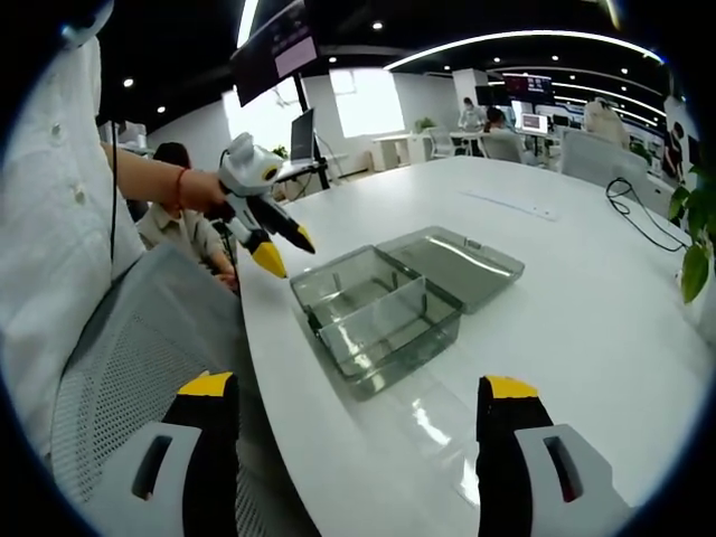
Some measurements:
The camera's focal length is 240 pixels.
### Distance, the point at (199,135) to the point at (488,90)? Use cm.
About 521.4 cm.

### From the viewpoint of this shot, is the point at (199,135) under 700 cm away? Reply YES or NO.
YES.

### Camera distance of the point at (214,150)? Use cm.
About 357.6 cm.

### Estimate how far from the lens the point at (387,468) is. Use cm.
About 12.5 cm.

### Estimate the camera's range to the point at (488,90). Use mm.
About 2360 mm.

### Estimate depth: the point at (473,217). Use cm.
About 42.7 cm.

